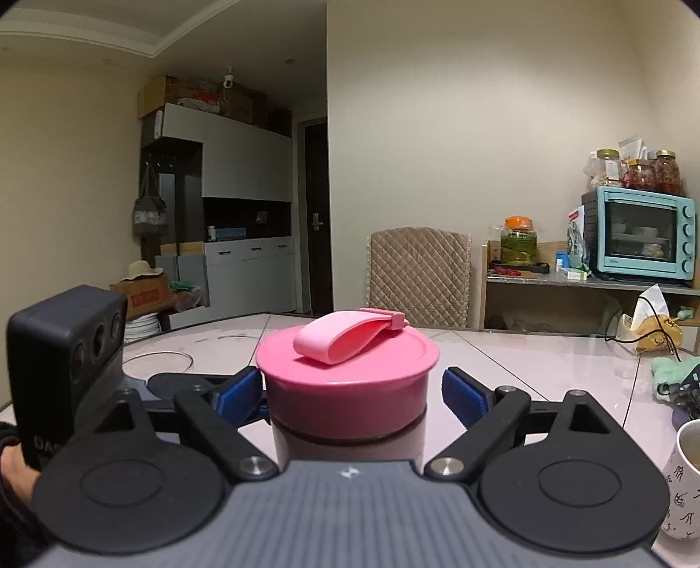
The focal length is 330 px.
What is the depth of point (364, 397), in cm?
12.3
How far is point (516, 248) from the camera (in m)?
1.06
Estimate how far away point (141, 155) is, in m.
1.90
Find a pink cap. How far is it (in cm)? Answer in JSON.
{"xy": [348, 375], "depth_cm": 12.6}
